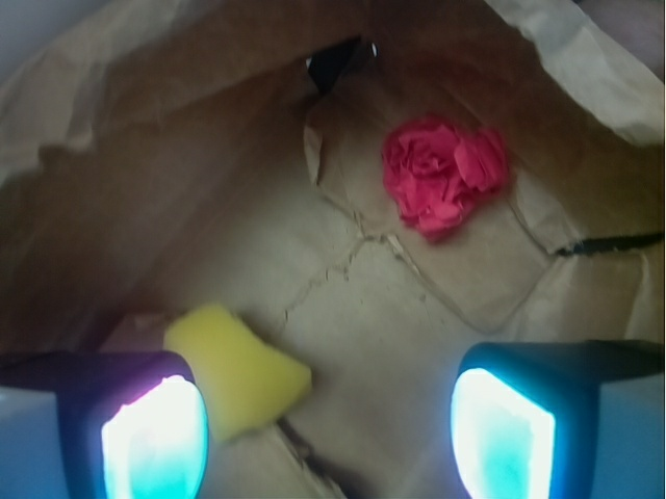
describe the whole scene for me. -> the camera looks down into what seems to be an open brown paper bag with creased sides. a crumpled pinkish-red wad sits toward the upper right and a yellow spongy piece lies at the lower left. two gripper fingers with bright bluish glowing patches show at the bottom corners.
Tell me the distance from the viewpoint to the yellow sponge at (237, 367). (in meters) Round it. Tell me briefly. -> Roughly 0.15 meters.
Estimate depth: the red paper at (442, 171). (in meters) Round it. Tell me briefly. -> Roughly 0.17 meters.
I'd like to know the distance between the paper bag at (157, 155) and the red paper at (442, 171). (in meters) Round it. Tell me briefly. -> Estimated: 0.14 meters.
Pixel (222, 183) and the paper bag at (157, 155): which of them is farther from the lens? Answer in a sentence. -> Pixel (222, 183), it's more distant.
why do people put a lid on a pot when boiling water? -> a lid traps heat, so the water boils faster.
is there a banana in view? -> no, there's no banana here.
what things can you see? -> i can see a crumpled pinkish-red wad, a yellow spongy piece, brown creased paper and two glowing gripper fingers.
